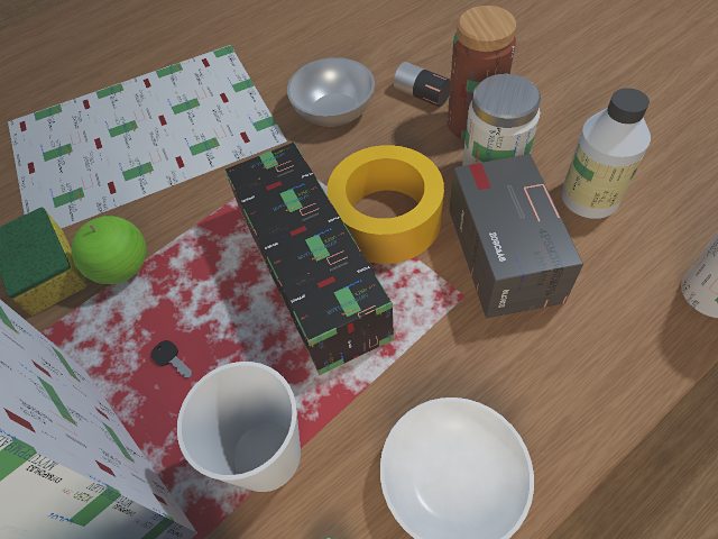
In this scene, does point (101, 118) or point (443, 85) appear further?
point (101, 118)

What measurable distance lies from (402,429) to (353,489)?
5.9 centimetres

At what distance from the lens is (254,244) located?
0.574 m

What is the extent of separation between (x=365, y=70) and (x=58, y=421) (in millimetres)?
501

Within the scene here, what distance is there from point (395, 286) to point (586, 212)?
8.08 inches

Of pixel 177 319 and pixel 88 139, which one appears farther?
pixel 88 139

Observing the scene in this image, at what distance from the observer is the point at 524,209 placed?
493 millimetres

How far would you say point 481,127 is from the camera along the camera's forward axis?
51.8 cm

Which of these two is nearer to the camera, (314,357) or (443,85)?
(314,357)

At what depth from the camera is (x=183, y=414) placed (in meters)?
0.382

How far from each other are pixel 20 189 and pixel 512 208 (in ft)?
1.775

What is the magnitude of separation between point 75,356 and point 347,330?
0.262 metres

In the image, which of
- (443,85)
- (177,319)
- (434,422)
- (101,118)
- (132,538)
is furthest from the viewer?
(101,118)

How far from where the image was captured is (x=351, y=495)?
43.6 cm

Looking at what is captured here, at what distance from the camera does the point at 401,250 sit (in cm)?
53.4

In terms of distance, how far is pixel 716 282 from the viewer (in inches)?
18.12

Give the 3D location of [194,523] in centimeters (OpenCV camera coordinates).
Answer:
(-12.6, 19.5, 43.2)

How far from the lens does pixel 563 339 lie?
1.621 ft

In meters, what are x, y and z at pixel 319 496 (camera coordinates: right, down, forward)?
(-0.031, 0.176, 0.437)

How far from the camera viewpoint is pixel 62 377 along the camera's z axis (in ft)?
1.307

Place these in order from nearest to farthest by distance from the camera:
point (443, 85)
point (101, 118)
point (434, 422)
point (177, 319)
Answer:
point (434, 422) → point (177, 319) → point (443, 85) → point (101, 118)

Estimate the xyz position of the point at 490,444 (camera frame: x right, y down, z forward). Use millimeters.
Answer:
(103, 136, 441)

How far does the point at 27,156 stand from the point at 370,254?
44.3 cm
